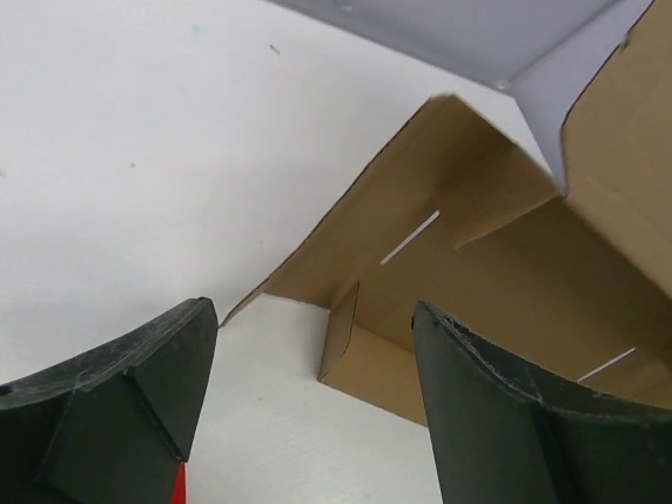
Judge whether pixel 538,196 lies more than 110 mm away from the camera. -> Yes.
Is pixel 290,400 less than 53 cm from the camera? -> Yes.
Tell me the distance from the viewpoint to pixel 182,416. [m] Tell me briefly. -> The z-distance from the camera to pixel 182,416 is 0.112 m.
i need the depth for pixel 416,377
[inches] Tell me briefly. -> Pixel 416,377 sits 15.1 in from the camera.
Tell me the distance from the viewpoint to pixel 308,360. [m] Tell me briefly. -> Pixel 308,360 is at a depth of 0.330 m.
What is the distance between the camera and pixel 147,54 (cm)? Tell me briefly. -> Along the camera's viewing axis, pixel 147,54 is 35.8 cm out.
